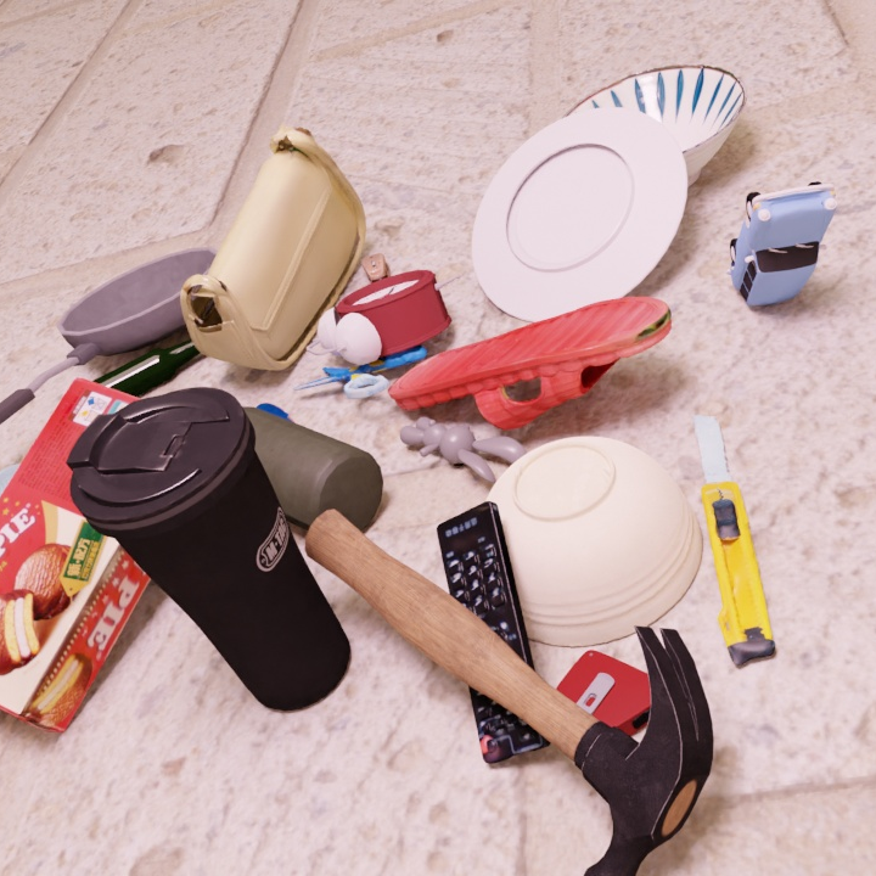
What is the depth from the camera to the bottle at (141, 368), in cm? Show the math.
Edges: (106, 386), (193, 343)
Actual span across the line of sight ~ 9.3 cm
Apparent span = sqrt((193 - 106)**2 + (386 - 343)**2) = 97 px
Focal length ~ 1120 px
Distance = focal length * actual span / apparent span = 1120 * 9.3 / 97 = 107.4 cm
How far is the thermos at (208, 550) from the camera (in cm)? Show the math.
Edges: (147, 397), (286, 712)
Actual span across the line of sight ~ 21.0 cm
Apparent span = sqrt((286 - 147)**2 + (712 - 397)**2) = 344 px
Distance = focal length * actual span / apparent span = 1120 * 21.0 / 344 = 68.4 cm
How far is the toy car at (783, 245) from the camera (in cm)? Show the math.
Edges: (796, 188), (757, 306)
Actual span across the line of sight ~ 9.2 cm
Apparent span = sqrt((796 - 757)**2 + (306 - 188)**2) = 124 px
Distance = focal length * actual span / apparent span = 1120 * 9.2 / 124 = 83.1 cm
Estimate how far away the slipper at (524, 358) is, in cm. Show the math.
Edges: (397, 405), (671, 317)
Actual span across the line of sight ~ 22.0 cm
Apparent span = sqrt((671 - 397)**2 + (405 - 317)**2) = 288 px
Distance = focal length * actual span / apparent span = 1120 * 22.0 / 288 = 85.6 cm
